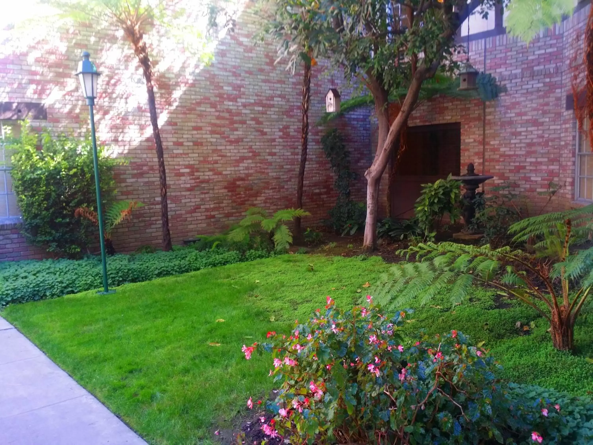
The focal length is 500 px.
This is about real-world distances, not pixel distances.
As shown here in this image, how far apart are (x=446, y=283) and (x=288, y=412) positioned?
149cm

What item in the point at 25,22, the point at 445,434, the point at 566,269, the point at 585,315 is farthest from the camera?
the point at 25,22

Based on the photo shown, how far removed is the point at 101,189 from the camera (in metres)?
8.80

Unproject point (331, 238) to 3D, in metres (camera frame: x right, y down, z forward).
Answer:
(0.78, 0.35, 11.20)

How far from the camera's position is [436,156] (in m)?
12.9

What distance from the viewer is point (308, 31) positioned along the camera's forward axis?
768cm

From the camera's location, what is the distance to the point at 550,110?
9727 mm

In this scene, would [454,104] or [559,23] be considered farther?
[454,104]

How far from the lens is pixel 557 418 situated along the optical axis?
8.84 ft

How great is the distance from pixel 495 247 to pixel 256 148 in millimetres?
5754

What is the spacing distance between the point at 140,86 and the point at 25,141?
2.40m

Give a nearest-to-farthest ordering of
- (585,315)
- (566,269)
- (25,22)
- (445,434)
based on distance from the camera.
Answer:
(445,434)
(566,269)
(585,315)
(25,22)

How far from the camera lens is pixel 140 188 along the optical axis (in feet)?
31.9

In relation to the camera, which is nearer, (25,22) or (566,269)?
(566,269)

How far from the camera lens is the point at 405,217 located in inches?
521

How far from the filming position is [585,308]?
4578mm

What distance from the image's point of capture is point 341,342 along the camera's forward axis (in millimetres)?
2799

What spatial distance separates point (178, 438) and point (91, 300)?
3.92 m

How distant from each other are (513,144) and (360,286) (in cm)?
588

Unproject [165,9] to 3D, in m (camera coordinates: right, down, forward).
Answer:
(-2.34, -3.80, 8.99)

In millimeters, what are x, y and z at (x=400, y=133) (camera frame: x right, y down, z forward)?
(2271, -1948, 10953)

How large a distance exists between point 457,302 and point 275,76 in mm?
9115

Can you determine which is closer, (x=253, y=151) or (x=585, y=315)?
(x=585, y=315)
